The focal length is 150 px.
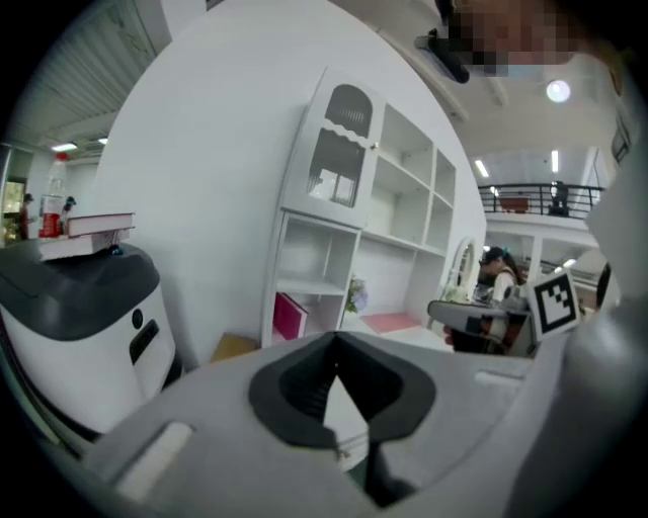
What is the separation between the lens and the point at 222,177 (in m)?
0.549

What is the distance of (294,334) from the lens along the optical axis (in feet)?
1.742

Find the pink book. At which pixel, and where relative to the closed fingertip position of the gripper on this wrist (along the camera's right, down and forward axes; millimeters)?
(290, 316), offset (-153, 170, 443)

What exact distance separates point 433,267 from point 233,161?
4.359ft

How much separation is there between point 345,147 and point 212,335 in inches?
41.87

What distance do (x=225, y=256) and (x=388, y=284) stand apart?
39.39 inches

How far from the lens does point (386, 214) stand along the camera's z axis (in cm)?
90.7

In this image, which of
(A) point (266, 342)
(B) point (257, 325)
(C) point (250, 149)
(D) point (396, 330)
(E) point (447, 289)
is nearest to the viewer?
(A) point (266, 342)

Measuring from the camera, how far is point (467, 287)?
152.8 centimetres

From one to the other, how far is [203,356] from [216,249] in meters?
0.636

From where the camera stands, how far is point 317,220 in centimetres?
50.9

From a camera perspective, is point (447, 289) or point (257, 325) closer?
point (257, 325)

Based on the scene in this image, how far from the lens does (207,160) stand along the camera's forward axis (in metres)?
0.507

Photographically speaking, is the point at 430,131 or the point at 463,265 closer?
the point at 430,131

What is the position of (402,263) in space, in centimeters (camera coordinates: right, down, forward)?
(54.0, 4.1, 104.4)

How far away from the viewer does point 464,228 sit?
136.8 cm

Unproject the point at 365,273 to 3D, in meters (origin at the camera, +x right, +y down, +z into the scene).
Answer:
(0.231, 0.098, 0.933)

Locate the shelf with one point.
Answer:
[279,264]

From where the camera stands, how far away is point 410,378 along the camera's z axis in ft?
0.156
